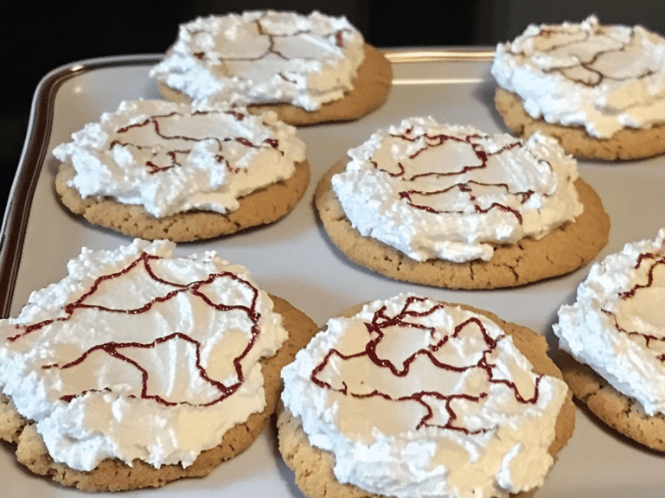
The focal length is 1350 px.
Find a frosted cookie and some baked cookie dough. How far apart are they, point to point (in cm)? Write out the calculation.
Frosted cookie: at (421, 416), depth ≈ 38.4 cm
Baked cookie dough: at (462, 463), depth ≈ 37.0 cm
Offset across the image ≈ 1.6 cm
Depth offset = 38.4 - 37.0 = 1.4 cm
Straight-line distance = sqrt(offset across the image^2 + depth offset^2) = sqrt(1.6^2 + 1.4^2) = 2.1 cm
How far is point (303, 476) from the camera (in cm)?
37.8
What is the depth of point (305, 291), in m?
0.451
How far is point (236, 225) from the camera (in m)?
0.466
